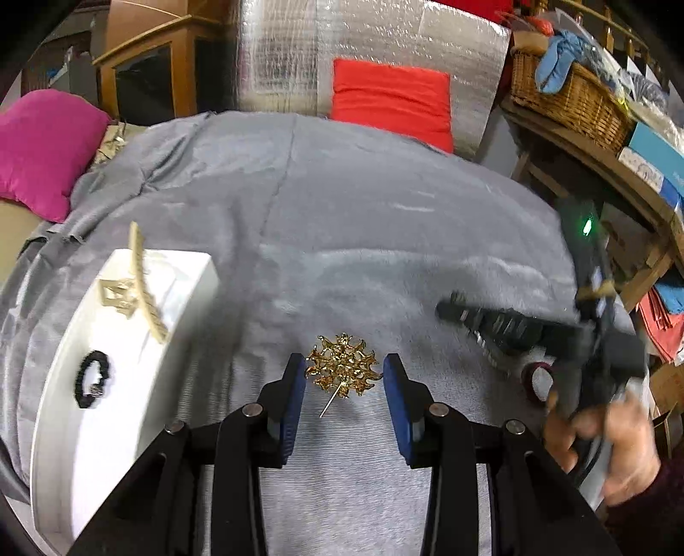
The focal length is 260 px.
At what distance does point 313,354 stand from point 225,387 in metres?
0.096

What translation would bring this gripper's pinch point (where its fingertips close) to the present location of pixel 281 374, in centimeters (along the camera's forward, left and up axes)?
(6.0, 4.6, -2.7)

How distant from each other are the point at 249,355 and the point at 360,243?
0.595 feet

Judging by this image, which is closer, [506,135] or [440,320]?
[440,320]

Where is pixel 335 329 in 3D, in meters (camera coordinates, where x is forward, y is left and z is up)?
(0.227, 0.005, -0.031)

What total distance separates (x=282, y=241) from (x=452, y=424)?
27.6 centimetres

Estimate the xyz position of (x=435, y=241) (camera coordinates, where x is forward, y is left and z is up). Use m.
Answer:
(0.321, -0.122, 0.068)

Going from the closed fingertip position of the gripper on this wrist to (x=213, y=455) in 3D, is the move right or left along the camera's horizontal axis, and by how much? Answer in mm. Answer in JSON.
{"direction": "left", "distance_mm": 40}

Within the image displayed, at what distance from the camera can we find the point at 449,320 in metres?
0.209

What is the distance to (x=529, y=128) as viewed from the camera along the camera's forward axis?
601 millimetres

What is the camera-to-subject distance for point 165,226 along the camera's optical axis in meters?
0.300

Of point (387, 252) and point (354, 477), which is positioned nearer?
point (354, 477)

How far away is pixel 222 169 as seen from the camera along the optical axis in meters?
0.448

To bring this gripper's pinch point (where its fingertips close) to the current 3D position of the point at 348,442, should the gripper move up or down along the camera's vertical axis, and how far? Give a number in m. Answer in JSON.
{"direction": "down", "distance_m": 0.069}

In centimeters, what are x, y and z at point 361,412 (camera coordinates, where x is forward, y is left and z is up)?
(17.7, -1.4, -8.6)

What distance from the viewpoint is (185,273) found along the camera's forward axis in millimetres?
224

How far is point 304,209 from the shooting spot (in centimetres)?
35.2

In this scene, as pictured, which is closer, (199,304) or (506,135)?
(199,304)

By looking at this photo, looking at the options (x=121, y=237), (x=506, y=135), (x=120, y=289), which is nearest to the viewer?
(x=120, y=289)

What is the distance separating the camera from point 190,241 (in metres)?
0.283

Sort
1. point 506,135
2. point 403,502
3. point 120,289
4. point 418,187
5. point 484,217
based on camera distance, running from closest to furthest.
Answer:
point 403,502 < point 120,289 < point 484,217 < point 418,187 < point 506,135

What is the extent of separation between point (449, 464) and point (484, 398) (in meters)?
0.168

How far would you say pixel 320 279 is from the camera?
0.882 ft

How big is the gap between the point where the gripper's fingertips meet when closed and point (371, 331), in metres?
0.101

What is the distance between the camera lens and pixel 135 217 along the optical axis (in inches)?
12.55

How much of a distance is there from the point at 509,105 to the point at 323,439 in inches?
44.72

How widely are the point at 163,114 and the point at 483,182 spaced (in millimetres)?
989
